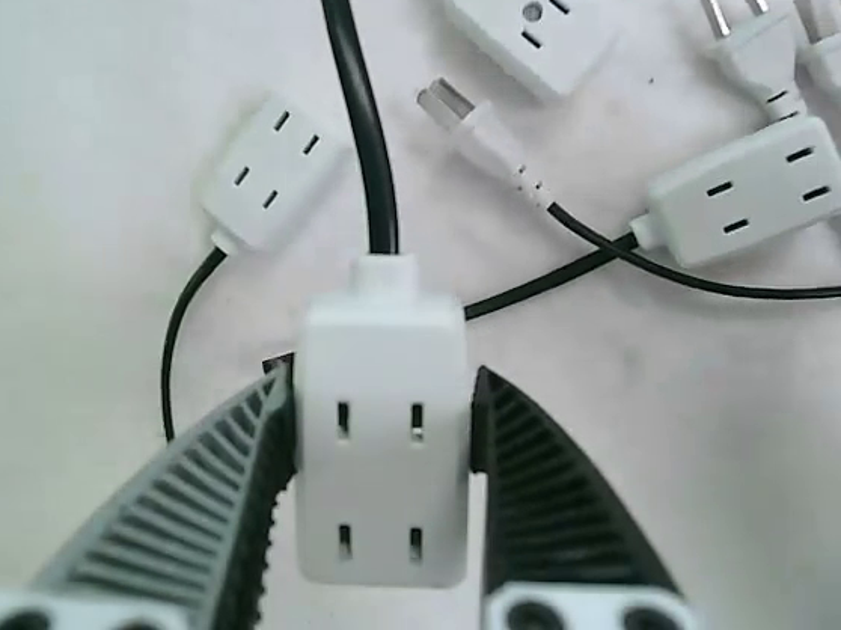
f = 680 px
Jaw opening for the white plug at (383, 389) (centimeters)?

I'd say 3.0 centimeters.

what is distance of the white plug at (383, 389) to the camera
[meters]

About 0.117 meters.

